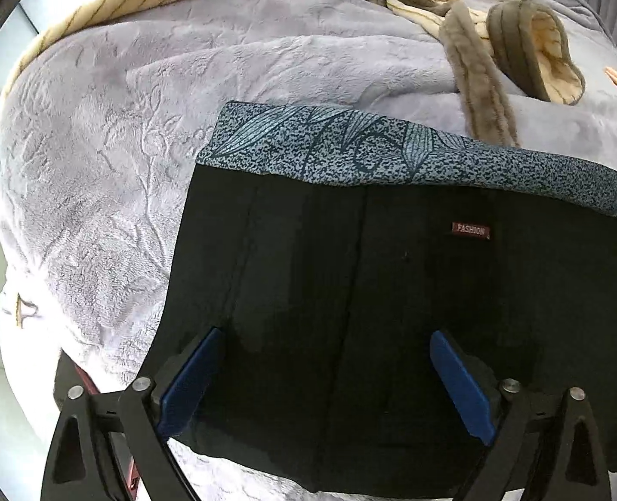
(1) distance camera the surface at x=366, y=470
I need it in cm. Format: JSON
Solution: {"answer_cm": 9.6}
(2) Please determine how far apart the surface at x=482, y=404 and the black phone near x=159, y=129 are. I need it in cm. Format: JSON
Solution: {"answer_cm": null}
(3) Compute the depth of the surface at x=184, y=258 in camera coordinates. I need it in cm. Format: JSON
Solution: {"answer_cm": 14.0}
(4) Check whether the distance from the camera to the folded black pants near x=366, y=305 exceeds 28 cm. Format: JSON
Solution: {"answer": false}
